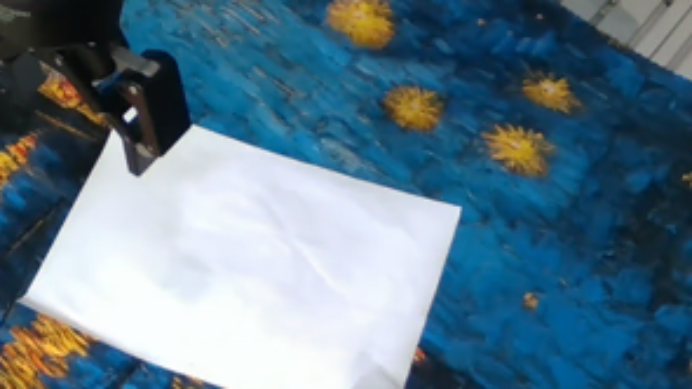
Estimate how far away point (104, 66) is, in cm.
55.5
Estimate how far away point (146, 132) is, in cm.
57.1
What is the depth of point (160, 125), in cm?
58.5
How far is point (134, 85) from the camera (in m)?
0.542
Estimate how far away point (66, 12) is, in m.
0.516
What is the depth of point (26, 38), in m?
0.528
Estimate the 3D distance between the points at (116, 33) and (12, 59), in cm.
10.7
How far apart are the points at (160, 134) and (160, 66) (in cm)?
4.7
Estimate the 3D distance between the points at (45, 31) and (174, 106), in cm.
8.2
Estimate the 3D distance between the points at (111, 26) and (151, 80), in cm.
3.4
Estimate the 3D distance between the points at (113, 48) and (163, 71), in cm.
2.9
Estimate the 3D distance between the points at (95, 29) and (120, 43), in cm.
2.4
